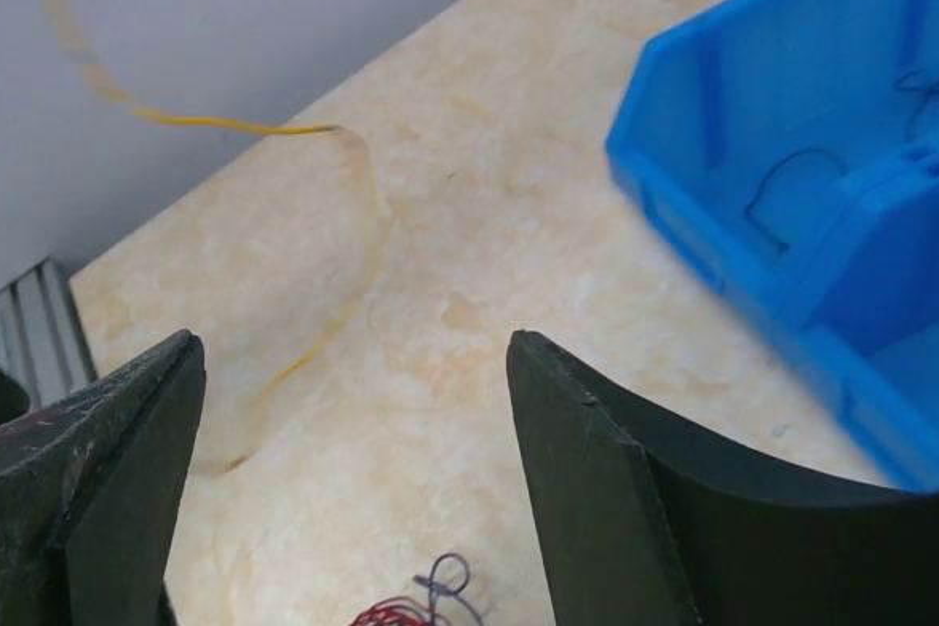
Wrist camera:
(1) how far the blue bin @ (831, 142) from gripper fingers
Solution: 40.4 cm
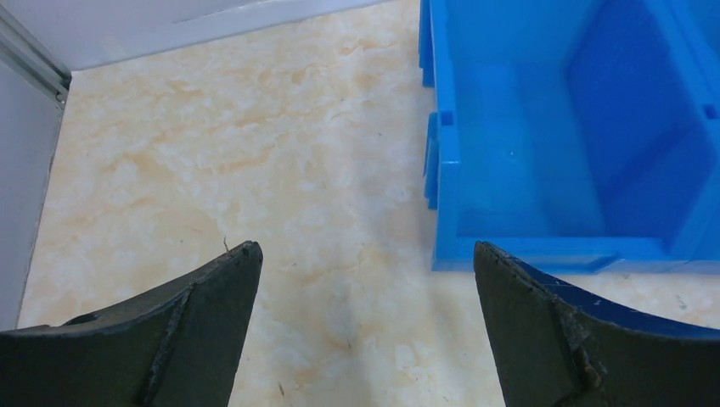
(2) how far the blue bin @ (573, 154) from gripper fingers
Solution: 25.3 cm
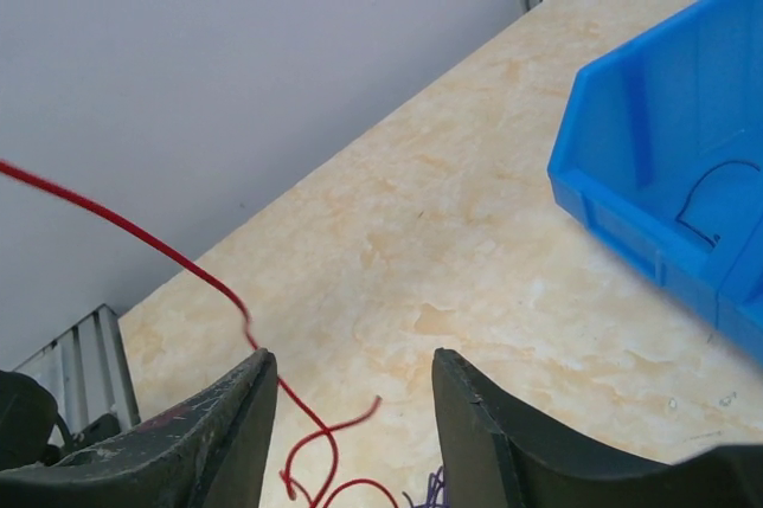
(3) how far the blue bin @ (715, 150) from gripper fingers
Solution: 36.2 cm
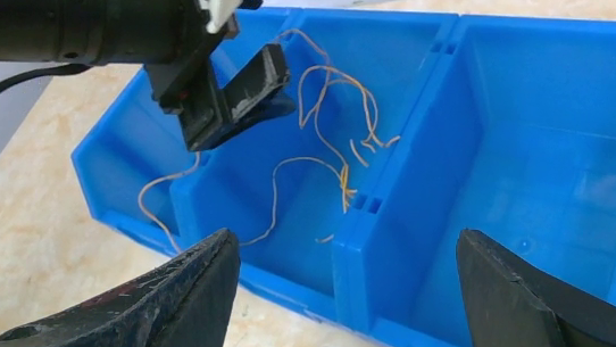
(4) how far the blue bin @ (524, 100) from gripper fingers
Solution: 30.1 cm
